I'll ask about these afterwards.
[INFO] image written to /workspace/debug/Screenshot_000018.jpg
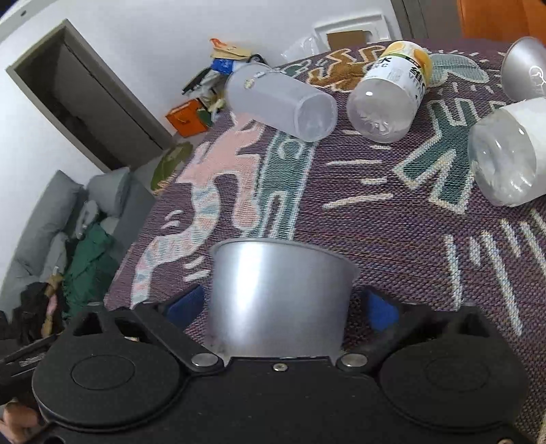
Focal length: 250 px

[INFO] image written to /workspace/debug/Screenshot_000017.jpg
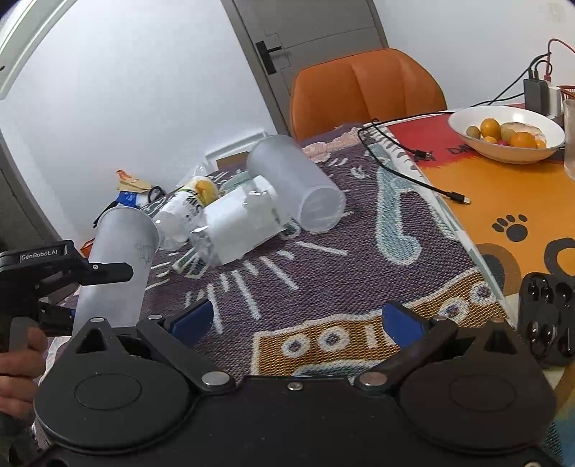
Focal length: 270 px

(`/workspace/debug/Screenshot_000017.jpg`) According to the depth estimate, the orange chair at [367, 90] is 701 mm from the camera.
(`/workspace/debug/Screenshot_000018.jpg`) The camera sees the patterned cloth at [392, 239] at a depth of 167 mm.
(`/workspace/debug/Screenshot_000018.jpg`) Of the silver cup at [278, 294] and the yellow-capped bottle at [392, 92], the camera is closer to the silver cup.
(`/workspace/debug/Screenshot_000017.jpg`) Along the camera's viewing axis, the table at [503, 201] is 228 mm out.
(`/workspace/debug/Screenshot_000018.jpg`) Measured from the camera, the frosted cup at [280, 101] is 242 mm away.
